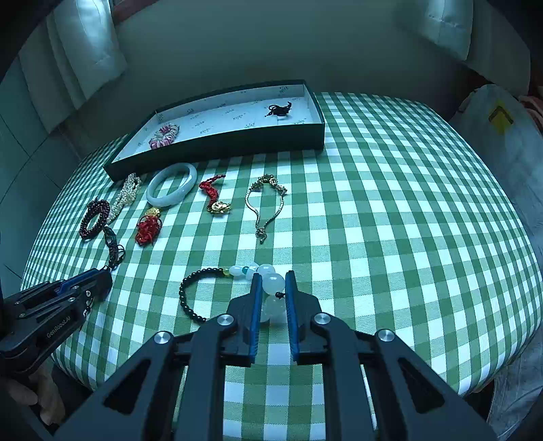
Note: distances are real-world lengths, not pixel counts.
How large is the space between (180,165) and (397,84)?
621 mm

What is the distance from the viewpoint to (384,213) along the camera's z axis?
169mm

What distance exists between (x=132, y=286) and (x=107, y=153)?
1.365 feet

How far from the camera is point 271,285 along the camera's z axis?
0.399ft

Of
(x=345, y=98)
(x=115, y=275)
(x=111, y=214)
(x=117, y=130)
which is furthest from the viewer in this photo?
(x=117, y=130)

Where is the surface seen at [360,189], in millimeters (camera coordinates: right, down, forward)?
(84, -38, 189)

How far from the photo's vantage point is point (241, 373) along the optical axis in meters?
0.11

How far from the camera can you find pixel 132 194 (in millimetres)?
226

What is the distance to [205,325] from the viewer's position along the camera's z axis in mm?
72

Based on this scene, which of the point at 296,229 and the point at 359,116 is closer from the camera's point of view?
the point at 296,229

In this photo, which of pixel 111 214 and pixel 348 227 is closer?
pixel 348 227

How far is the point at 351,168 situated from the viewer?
0.682 ft

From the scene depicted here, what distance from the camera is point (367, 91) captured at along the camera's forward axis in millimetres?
463

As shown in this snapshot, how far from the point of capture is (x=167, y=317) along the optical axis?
137 mm

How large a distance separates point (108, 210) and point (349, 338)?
301 mm

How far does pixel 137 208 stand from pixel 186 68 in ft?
1.54

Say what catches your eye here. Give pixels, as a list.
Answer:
- bead bracelet (272, 281)

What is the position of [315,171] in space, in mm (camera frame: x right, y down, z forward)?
(43, -61, 211)
